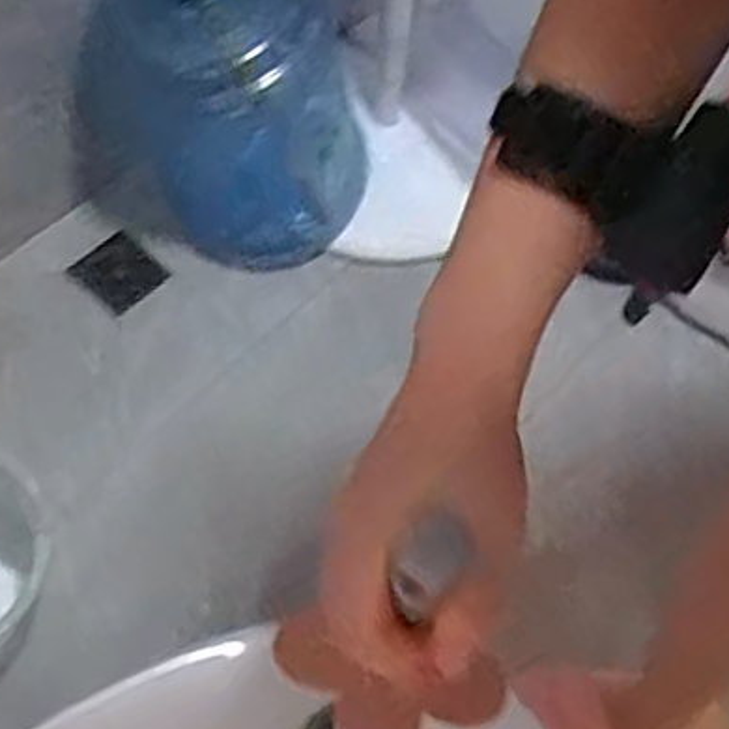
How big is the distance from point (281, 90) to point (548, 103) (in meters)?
0.801

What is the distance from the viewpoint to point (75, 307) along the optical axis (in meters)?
1.370

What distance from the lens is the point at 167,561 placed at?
118.5 cm

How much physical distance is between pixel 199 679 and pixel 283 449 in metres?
0.561

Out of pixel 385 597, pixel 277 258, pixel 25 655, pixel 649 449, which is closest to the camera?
pixel 385 597

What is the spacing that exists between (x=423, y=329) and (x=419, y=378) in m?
0.020

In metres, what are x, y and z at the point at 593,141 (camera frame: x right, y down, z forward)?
(0.087, -0.085, 0.418)

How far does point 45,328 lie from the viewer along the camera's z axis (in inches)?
52.94

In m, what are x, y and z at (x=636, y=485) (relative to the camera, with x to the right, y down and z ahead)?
(0.311, 0.137, 1.285)

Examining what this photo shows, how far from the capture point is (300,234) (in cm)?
136.9

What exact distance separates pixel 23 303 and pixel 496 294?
105.9cm

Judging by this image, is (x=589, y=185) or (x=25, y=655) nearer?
(x=589, y=185)

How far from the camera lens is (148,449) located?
1.263 meters

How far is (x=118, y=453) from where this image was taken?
4.114 ft

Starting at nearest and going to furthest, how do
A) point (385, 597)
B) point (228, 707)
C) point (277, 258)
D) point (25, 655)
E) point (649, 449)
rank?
1. point (385, 597)
2. point (228, 707)
3. point (25, 655)
4. point (649, 449)
5. point (277, 258)

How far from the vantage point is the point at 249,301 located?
1.420 m

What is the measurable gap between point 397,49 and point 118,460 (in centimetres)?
60.1

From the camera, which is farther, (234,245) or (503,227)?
(234,245)

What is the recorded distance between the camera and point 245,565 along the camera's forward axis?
1.228 meters

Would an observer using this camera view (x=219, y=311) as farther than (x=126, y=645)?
Yes

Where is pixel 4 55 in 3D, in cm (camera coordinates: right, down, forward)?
(-40.3, -34.7, 118.8)

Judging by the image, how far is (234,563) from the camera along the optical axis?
1.222 meters

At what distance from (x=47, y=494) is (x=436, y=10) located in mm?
730
